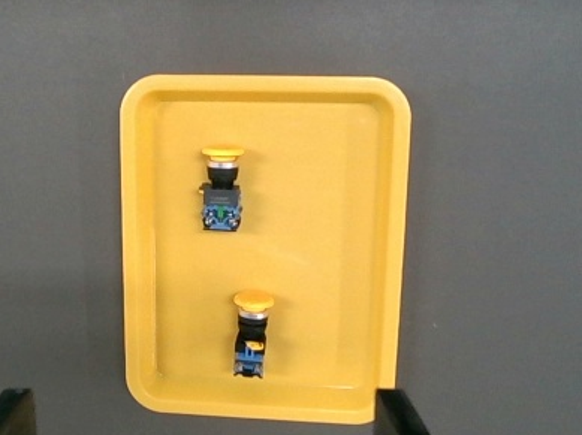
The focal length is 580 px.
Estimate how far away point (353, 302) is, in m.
0.575
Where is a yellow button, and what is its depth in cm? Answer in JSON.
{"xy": [252, 301], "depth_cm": 56.8}
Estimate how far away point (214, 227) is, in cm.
54.8
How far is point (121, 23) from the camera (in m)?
0.558
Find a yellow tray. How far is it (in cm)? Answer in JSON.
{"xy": [325, 139], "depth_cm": 55.3}
